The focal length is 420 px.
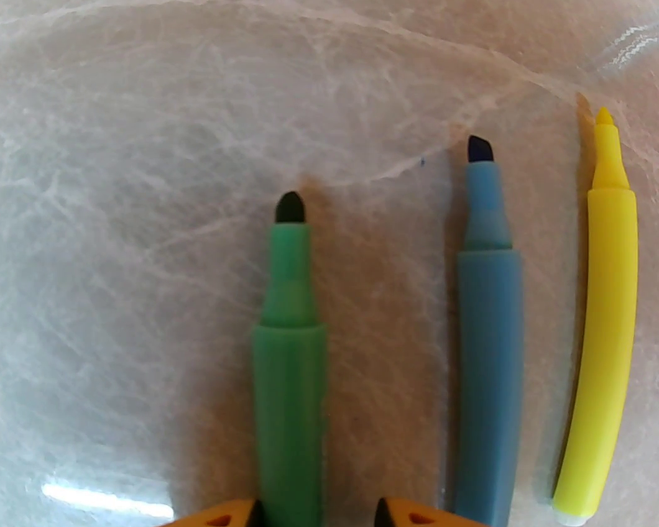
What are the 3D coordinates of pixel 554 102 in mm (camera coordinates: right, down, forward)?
(66, -48, 101)

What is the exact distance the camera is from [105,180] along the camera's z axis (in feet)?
0.269

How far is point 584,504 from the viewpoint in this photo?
0.087 m

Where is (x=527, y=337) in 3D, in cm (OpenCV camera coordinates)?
(5.1, 1.8, 9.8)

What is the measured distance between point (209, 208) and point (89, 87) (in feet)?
0.149

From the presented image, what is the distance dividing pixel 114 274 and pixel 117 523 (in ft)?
0.213

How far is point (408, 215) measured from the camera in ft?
0.303

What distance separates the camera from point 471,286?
87 millimetres

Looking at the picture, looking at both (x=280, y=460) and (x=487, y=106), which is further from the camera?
(x=487, y=106)

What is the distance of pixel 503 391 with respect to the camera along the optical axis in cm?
8.2

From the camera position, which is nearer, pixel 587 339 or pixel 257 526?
pixel 257 526

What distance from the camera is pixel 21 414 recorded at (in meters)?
0.077

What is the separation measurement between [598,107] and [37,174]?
159mm

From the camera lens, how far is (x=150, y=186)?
8.4 centimetres

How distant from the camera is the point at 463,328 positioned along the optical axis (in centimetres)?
8.9

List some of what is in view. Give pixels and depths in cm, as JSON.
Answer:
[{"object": "yellow pen", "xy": [600, 352], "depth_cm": 9.2}, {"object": "uncapped green pen", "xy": [289, 358], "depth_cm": 7.6}, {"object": "uncapped blue pen", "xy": [489, 377], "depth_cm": 8.4}]
